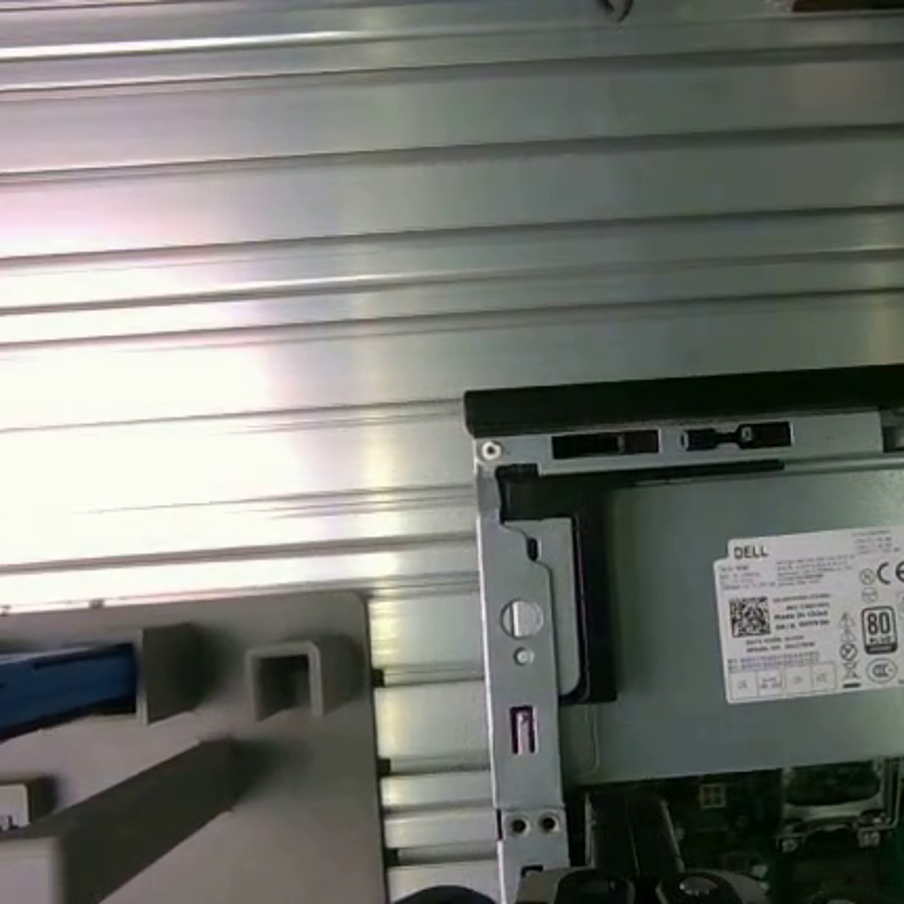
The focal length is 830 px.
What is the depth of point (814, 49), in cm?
38.9
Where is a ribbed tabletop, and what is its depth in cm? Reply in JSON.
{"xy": [535, 252], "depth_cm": 38.1}
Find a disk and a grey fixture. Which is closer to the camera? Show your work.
Disk: pixel (13, 697), depth ≈ 25.4 cm
Grey fixture: pixel (221, 775), depth ≈ 34.9 cm
Comparison: 25.4 < 34.9
Closer to the camera: disk
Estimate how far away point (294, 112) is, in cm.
38.2
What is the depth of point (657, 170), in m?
0.38
